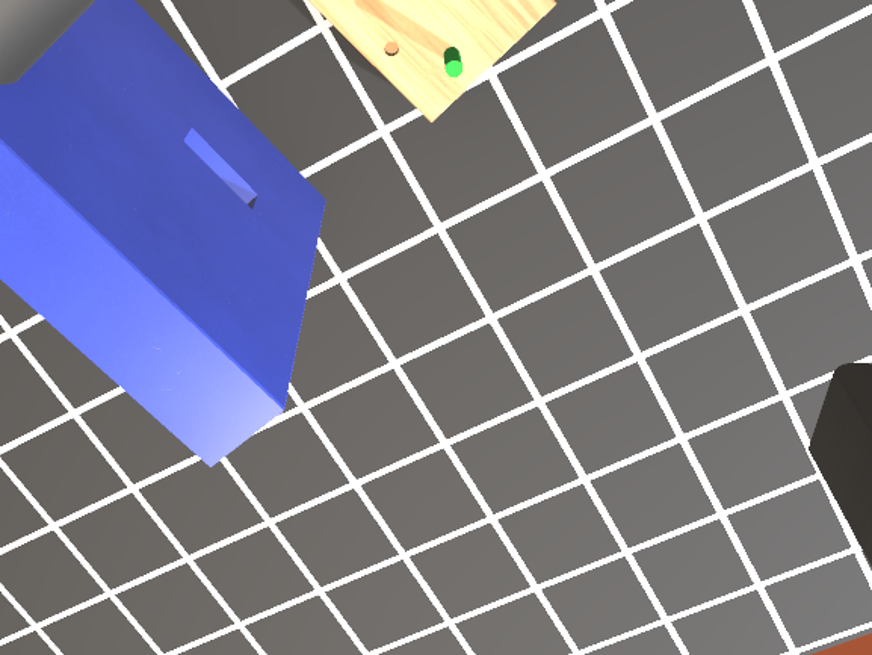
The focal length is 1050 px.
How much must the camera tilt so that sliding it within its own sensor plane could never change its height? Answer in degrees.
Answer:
27 deg
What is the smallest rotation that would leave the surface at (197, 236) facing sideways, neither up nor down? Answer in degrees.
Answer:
0 deg
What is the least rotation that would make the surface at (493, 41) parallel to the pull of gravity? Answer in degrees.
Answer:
90 deg
